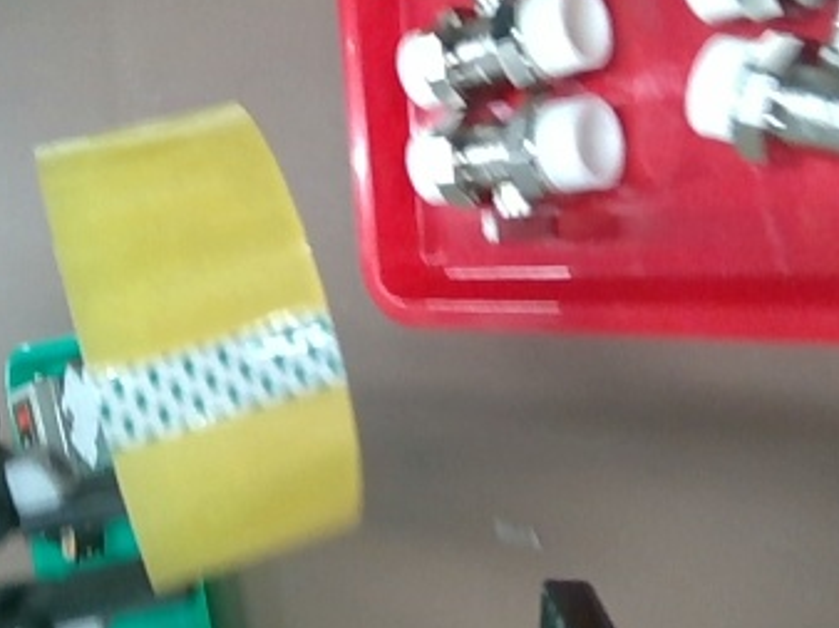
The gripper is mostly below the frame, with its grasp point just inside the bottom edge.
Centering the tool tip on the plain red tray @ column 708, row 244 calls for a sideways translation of 7 inches to the right.
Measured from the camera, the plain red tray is 17 inches away.
